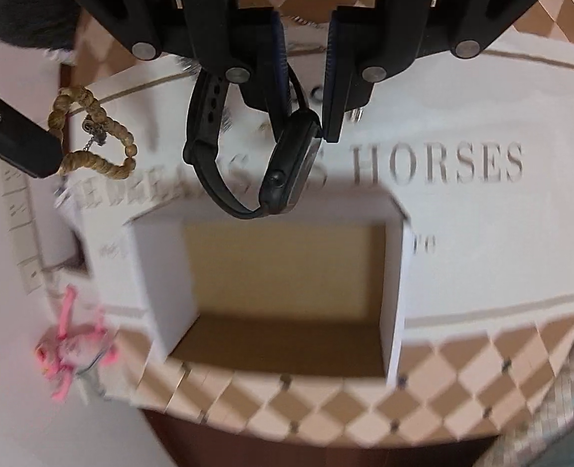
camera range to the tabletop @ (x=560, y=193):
184 mm
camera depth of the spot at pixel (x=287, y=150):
101 mm
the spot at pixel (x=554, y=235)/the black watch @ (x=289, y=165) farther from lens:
the spot at pixel (x=554, y=235)
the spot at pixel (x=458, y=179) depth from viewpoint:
203 mm
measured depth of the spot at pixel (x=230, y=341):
249 mm
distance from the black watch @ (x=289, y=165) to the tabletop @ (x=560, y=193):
249 mm
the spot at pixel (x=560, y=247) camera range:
197 mm
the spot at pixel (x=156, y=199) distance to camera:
258 mm
